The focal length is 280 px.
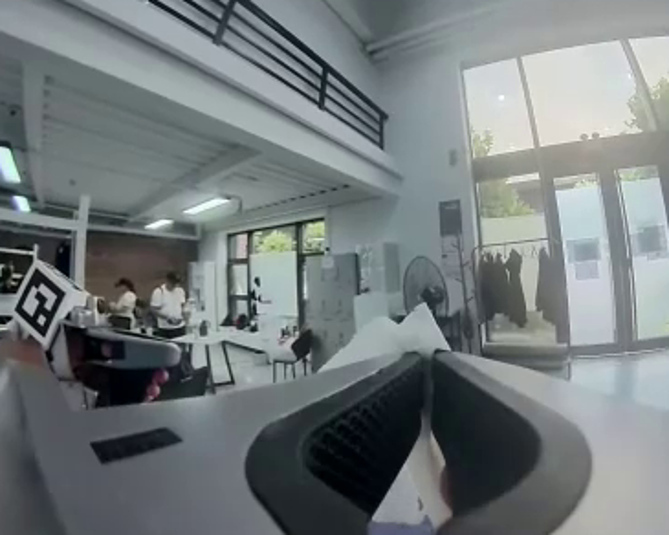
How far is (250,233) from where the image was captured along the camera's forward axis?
244.54 inches

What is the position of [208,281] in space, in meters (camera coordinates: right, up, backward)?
(-2.802, -0.349, -6.377)

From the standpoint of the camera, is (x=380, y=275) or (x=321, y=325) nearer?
(x=380, y=275)

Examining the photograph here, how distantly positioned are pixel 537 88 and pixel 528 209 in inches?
70.98

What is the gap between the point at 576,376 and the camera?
7.170 ft

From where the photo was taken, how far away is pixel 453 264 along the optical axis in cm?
322.2

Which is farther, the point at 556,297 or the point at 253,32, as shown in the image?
the point at 556,297

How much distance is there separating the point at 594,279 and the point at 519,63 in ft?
10.835

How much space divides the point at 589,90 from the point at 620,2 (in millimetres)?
1603

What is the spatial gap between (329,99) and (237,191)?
7.137 feet

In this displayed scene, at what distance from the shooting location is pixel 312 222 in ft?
16.495

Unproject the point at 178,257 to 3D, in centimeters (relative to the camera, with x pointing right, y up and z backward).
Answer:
(-362.5, 13.5, -653.6)

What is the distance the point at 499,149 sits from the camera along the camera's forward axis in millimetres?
2980

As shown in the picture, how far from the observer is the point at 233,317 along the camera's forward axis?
6587 mm

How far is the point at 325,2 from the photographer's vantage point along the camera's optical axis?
2.850 metres

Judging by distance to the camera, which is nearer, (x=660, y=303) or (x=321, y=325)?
(x=660, y=303)

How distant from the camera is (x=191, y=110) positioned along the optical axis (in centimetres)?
172.0

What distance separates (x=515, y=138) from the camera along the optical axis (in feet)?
9.263

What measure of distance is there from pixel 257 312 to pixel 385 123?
4.445 meters

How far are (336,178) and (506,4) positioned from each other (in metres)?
3.333

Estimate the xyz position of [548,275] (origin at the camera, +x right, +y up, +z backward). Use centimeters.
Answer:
(250.6, -20.1, -266.0)
